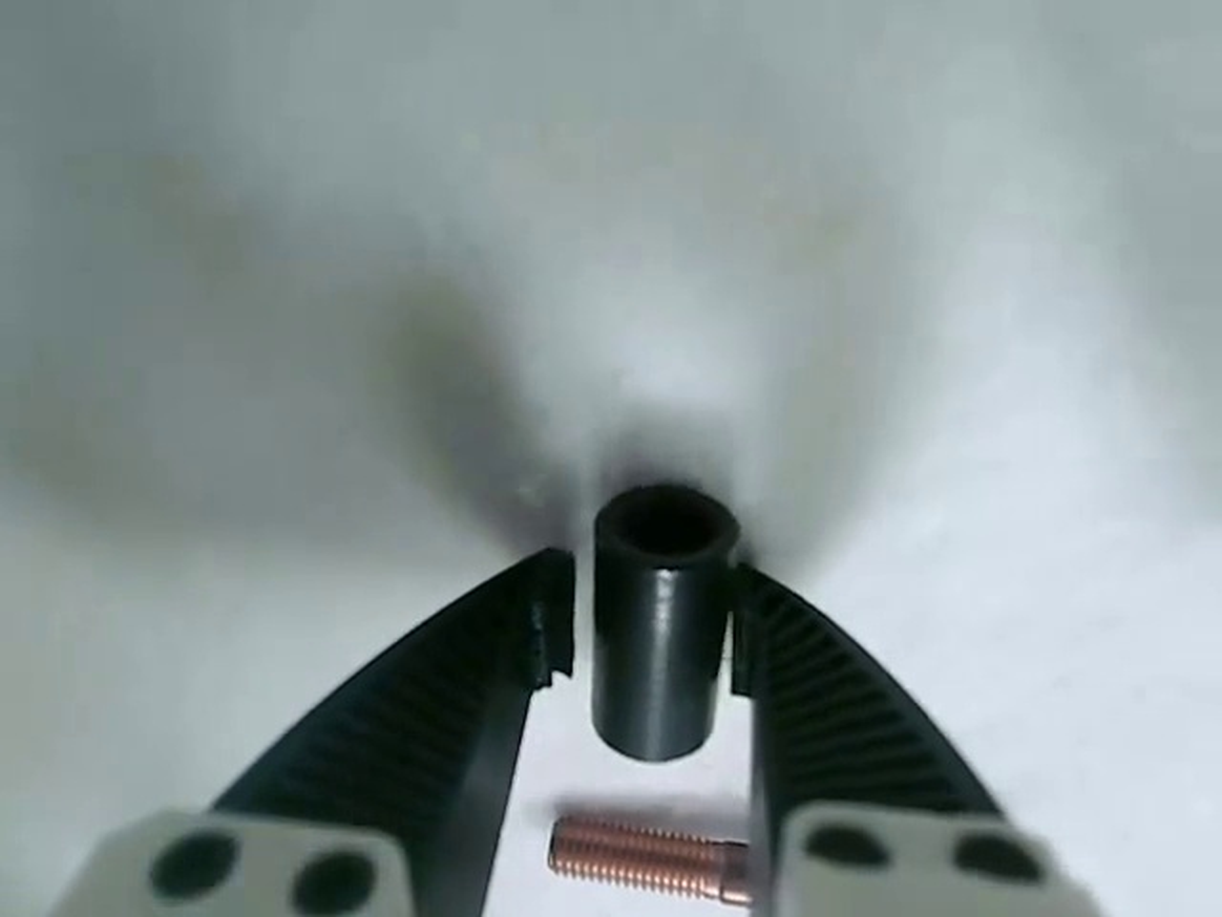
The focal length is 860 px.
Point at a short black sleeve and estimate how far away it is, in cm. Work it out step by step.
Location: (663, 669)
Edge pixels: (642, 761), (671, 486)
Size in pixels = √((671 - 642)² + (761 - 486)²) = 277 px
True size ≈ 4.4 cm
Distance from the camera = focal length × true size / size in pixels = 860 × 4.4 / 277 = 13.7 cm
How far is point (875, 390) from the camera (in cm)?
13.1
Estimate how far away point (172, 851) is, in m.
0.07
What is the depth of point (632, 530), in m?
0.13
